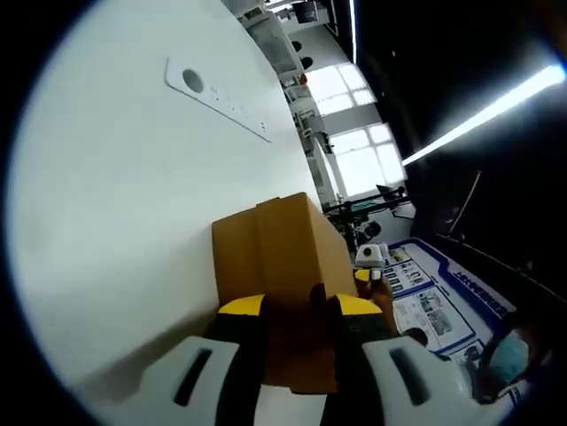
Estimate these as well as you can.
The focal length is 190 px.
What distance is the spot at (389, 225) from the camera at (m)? Approximately 4.80 meters
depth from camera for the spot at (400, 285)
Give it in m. Approximately 2.96 meters
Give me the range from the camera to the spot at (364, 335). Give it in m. Approximately 0.07 meters
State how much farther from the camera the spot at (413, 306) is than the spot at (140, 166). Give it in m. Approximately 2.11 meters
